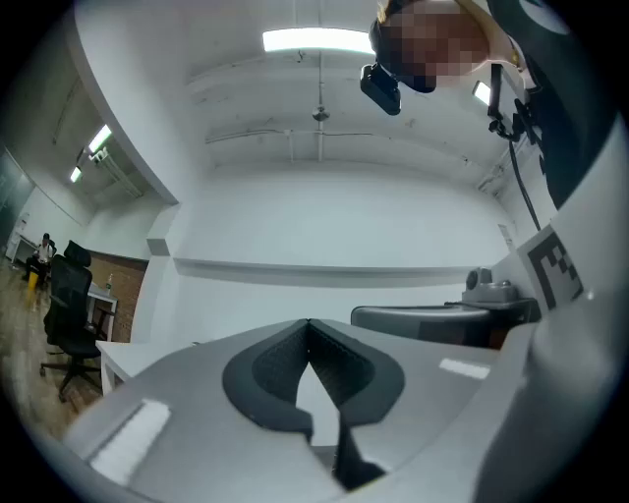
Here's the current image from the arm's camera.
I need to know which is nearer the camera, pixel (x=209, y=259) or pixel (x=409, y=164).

pixel (x=209, y=259)

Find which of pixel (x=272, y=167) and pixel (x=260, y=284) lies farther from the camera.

pixel (x=272, y=167)

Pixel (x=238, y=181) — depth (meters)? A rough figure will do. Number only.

1.9

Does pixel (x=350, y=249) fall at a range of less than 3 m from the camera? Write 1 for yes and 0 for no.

1

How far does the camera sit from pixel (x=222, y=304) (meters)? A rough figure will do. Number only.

1.3

